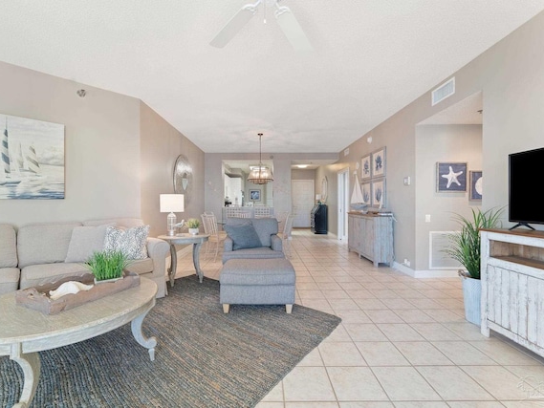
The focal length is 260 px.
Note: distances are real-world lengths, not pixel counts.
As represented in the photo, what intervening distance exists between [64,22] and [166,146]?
275 centimetres

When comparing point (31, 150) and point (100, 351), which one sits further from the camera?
point (31, 150)

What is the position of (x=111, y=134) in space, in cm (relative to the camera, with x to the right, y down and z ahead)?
(-229, -99, 364)

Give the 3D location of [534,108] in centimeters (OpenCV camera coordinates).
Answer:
(217, -79, 222)

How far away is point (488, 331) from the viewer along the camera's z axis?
2.35 m

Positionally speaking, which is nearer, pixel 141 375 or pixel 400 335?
pixel 141 375

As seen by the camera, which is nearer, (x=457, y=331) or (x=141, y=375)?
(x=141, y=375)

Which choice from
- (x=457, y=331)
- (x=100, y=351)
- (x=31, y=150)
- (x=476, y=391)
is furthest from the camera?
(x=31, y=150)

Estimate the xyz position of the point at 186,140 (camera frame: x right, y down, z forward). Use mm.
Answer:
(-2040, -1508, 6156)

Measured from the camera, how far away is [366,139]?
5848mm

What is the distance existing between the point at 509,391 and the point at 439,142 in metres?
3.30

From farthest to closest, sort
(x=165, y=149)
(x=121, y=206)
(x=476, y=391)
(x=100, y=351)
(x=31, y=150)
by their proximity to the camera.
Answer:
(x=165, y=149) > (x=121, y=206) > (x=31, y=150) > (x=100, y=351) > (x=476, y=391)

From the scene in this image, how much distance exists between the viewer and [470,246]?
268 cm

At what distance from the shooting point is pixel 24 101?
2.94 metres

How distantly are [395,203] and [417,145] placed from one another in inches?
42.1

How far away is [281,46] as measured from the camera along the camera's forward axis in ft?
8.42

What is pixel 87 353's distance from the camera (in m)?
1.97

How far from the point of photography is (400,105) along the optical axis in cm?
421

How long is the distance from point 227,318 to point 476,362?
206 centimetres

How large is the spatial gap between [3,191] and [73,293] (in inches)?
84.5

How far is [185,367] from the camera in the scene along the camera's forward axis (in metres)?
1.82

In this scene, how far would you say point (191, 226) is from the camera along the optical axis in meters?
3.87

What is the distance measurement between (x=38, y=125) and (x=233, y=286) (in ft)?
9.82
